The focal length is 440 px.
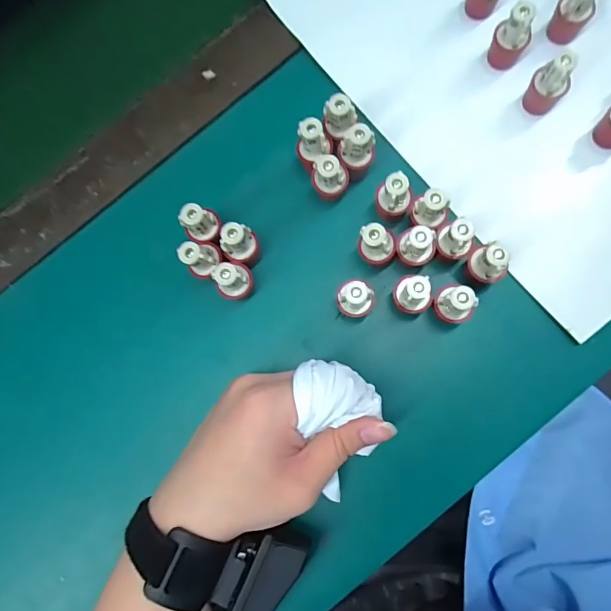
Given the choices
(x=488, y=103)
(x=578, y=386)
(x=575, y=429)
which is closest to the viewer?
(x=578, y=386)

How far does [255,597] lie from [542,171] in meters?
0.320

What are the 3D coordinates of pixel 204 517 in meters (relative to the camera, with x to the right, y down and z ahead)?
(-0.052, 0.108, 0.225)

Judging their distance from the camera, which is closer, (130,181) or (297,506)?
(297,506)

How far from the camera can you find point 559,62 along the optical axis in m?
0.265

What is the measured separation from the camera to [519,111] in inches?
12.04

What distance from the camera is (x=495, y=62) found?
0.311 meters

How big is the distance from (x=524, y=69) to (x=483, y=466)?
0.271 metres

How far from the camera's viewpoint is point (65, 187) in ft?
1.057

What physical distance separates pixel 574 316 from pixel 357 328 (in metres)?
0.136

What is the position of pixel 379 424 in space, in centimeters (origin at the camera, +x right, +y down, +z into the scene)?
(4.0, 6.4, 23.8)

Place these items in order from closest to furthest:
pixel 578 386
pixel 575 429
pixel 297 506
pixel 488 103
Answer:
pixel 297 506
pixel 578 386
pixel 488 103
pixel 575 429

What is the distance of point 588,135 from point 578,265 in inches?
3.54

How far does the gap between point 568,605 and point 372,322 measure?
24.0 cm

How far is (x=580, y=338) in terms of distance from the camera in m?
0.274

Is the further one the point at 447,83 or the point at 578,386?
the point at 447,83

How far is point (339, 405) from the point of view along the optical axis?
223mm

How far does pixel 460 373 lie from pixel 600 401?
6.79 inches

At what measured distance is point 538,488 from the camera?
0.339m

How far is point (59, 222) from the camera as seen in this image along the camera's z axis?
32.4cm

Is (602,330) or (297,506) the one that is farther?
(602,330)

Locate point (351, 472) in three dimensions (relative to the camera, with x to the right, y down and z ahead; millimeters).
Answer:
(30, 108, 285)
